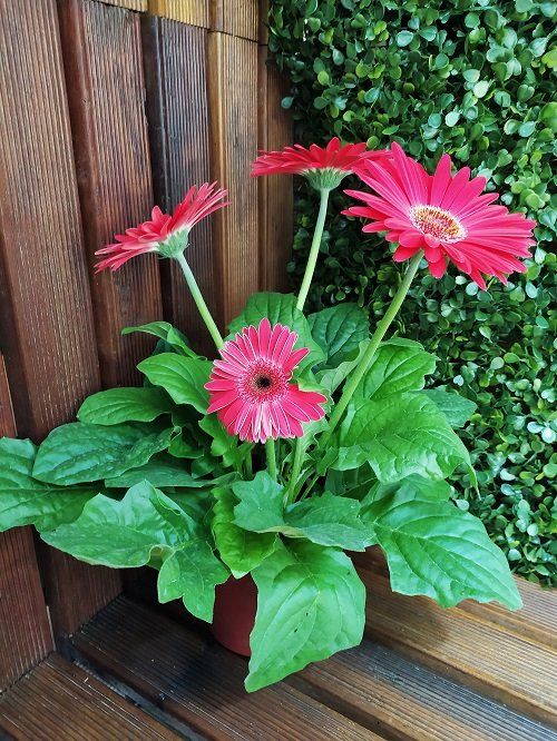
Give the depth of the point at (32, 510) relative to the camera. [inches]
Approx. 24.0 in
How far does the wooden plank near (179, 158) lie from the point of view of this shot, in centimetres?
Approx. 69.5 cm
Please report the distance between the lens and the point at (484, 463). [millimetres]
Approx. 764 mm
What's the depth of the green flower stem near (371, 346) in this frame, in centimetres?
Approx. 60.3 cm
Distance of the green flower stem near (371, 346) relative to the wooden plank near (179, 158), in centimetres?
Approx. 22.2 cm
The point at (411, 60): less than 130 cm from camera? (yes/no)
Yes
